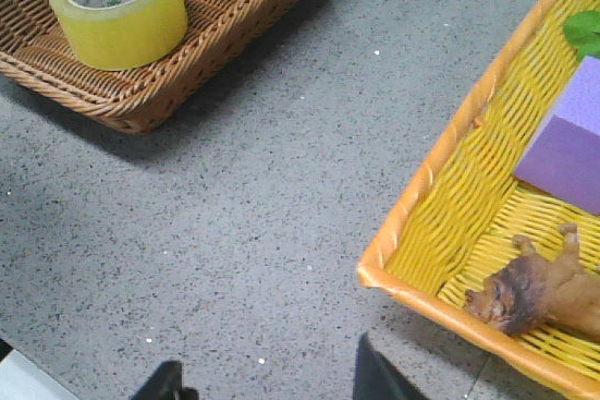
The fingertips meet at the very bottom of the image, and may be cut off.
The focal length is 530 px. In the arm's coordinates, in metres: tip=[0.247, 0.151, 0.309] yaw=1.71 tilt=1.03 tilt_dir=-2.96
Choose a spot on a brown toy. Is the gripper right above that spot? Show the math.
Brown toy: pixel (537, 291)
Where the gripper would land: below the image
Offset right in the image: about 0.131 m
Offset up in the image: about 0.111 m
Image right, in the arm's axes = (cos(yaw), sin(yaw)) = (cos(1.71), sin(1.71)) = (-0.139, 0.990)
Image up, in the arm's axes = (-sin(yaw), cos(yaw)) = (-0.990, -0.139)
Move = offset right * image right + offset up * image up = 0.131 * (-0.139, 0.990) + 0.111 * (-0.990, -0.139) = (-0.128, 0.114) m
New position = tip + move = (0.247, 0.151) + (-0.128, 0.114) = (0.119, 0.265) m
Distance to move = sqrt((-0.128)^2 + 0.114^2) = 0.171 m
Lined up (within 0.02 m)? 0.171 >= 0.02, so no
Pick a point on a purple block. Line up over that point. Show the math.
Purple block: pixel (567, 157)
Where the gripper would land: below the image
Offset right in the image: about 0.173 m
Offset up in the image: about 0.198 m
Image right, in the arm's axes = (cos(yaw), sin(yaw)) = (cos(1.71), sin(1.71)) = (-0.139, 0.990)
Image up, in the arm's axes = (-sin(yaw), cos(yaw)) = (-0.990, -0.139)
Move = offset right * image right + offset up * image up = 0.173 * (-0.139, 0.990) + 0.198 * (-0.990, -0.139) = (-0.220, 0.144) m
New position = tip + move = (0.247, 0.151) + (-0.220, 0.144) = (0.027, 0.295) m
Distance to move = sqrt((-0.220)^2 + 0.144^2) = 0.263 m
Lined up to begin with (within 0.02 m)? 0.263 >= 0.02, so no
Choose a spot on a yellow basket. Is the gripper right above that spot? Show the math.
Yellow basket: pixel (444, 237)
Where the gripper would land: below the image
Offset right in the image: about 0.093 m
Offset up in the image: about 0.156 m
Image right, in the arm's axes = (cos(yaw), sin(yaw)) = (cos(1.71), sin(1.71)) = (-0.139, 0.990)
Image up, in the arm's axes = (-sin(yaw), cos(yaw)) = (-0.990, -0.139)
Move = offset right * image right + offset up * image up = 0.093 * (-0.139, 0.990) + 0.156 * (-0.990, -0.139) = (-0.167, 0.070) m
New position = tip + move = (0.247, 0.151) + (-0.167, 0.070) = (0.080, 0.221) m
Distance to move = sqrt((-0.167)^2 + 0.070^2) = 0.181 m
Lined up (within 0.02 m)? 0.181 >= 0.02, so no
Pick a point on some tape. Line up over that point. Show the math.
Tape: pixel (125, 35)
Where the gripper would land: below the image
Offset right in the image: about -0.123 m
Offset up in the image: about 0.369 m
Image right, in the arm's axes = (cos(yaw), sin(yaw)) = (cos(1.71), sin(1.71)) = (-0.139, 0.990)
Image up, in the arm's axes = (-sin(yaw), cos(yaw)) = (-0.990, -0.139)
Move = offset right * image right + offset up * image up = -0.123 * (-0.139, 0.990) + 0.369 * (-0.990, -0.139) = (-0.348, -0.173) m
New position = tip + move = (0.247, 0.151) + (-0.348, -0.173) = (-0.101, -0.022) m
Distance to move = sqrt((-0.348)^2 + (-0.173)^2) = 0.389 m
Lined up to begin with (within 0.02 m)? 0.389 >= 0.02, so no
